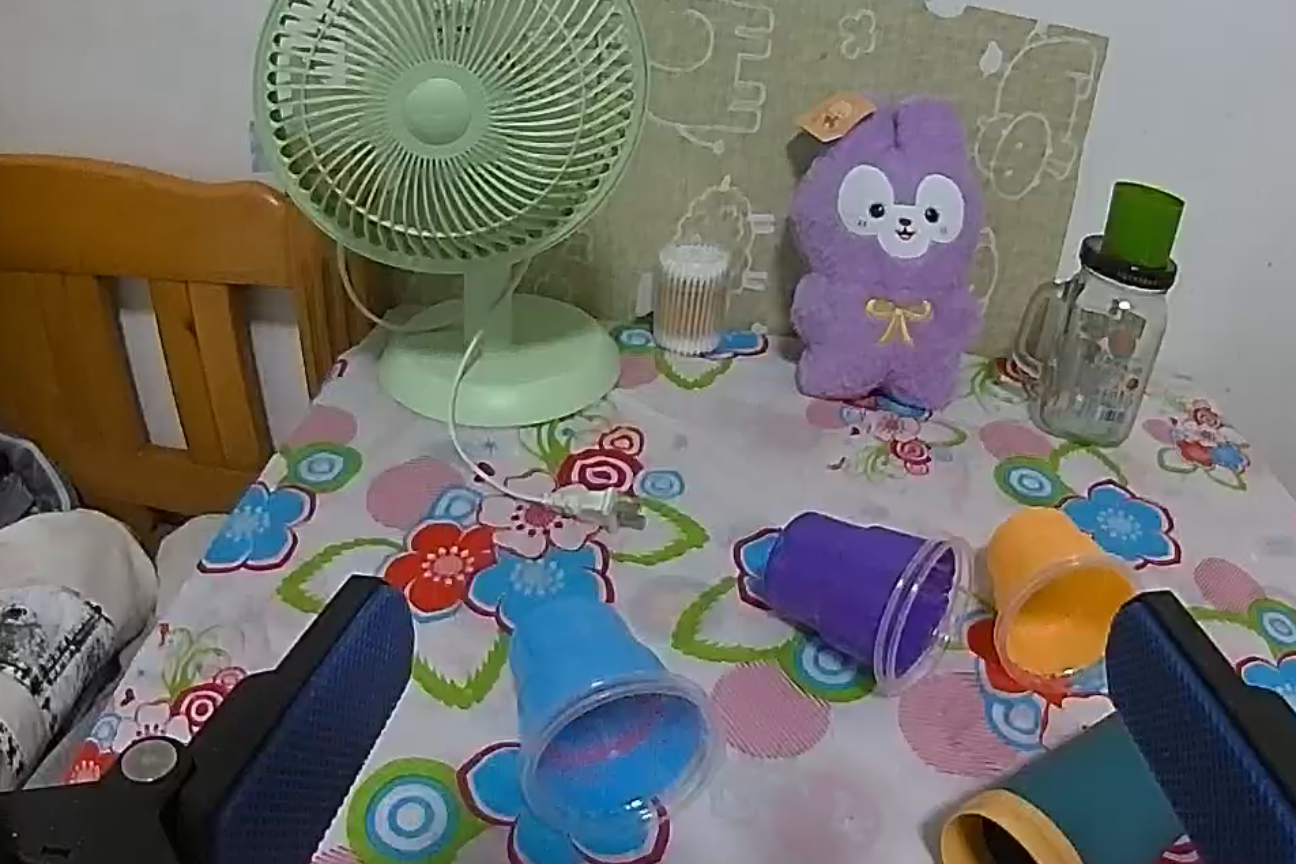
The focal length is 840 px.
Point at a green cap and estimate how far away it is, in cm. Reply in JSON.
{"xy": [1144, 227], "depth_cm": 52.2}
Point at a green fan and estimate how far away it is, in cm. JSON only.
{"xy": [462, 158], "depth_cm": 40.5}
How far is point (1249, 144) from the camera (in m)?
0.637
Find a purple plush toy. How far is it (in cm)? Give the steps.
Location: (891, 267)
Opposite edges: (886, 100), (886, 402)
Size in pixels = 402 - 100 = 302 px
Actual size ≈ 22.2 cm
Distance = focal length × actual size / size in pixels = 840 × 22.2 / 302 = 61.7 cm
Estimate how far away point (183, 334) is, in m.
0.628
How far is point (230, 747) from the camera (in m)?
0.067
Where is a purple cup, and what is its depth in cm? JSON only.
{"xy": [863, 593], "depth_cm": 34.5}
